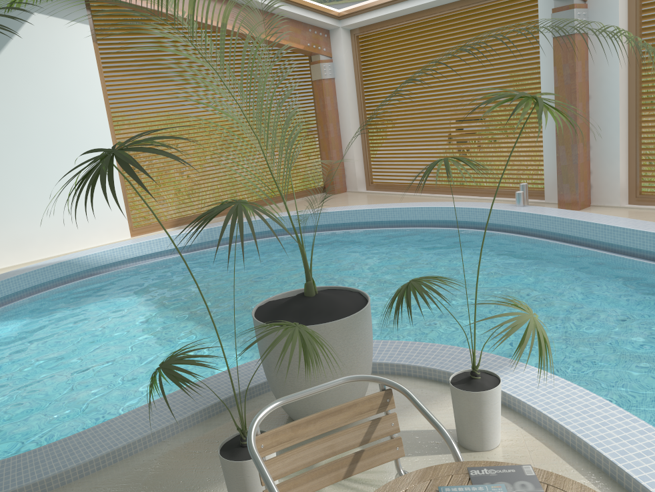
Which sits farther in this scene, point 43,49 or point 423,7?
point 423,7

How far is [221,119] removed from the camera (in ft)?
54.0

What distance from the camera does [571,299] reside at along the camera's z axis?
538cm

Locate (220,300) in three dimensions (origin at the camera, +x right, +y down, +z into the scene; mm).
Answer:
(-1196, 604, 6603)

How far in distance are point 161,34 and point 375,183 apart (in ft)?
30.4

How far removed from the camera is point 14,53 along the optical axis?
8.12 m

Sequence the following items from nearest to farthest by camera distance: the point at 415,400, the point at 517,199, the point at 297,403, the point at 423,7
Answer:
the point at 415,400
the point at 297,403
the point at 517,199
the point at 423,7

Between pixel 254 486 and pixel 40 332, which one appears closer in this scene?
pixel 254 486

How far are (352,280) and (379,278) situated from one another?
0.31 meters

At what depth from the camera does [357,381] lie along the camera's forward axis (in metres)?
2.18

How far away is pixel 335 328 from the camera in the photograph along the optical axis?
118 inches

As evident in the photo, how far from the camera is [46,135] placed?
27.9 feet

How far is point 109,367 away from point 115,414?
0.95 meters

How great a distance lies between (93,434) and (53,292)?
5.06 m

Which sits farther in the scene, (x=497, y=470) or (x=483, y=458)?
(x=483, y=458)

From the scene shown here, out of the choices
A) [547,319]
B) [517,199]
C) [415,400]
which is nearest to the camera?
[415,400]

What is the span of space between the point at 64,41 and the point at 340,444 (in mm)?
8326

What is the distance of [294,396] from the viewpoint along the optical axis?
2079 mm

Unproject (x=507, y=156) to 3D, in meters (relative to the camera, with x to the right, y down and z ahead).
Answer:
(2.81, -1.39, 9.23)

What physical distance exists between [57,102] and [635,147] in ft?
26.0

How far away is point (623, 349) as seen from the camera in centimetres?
430

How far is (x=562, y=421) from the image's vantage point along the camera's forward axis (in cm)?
290

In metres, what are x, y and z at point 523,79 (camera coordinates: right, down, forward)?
(2.88, -2.44, 8.70)
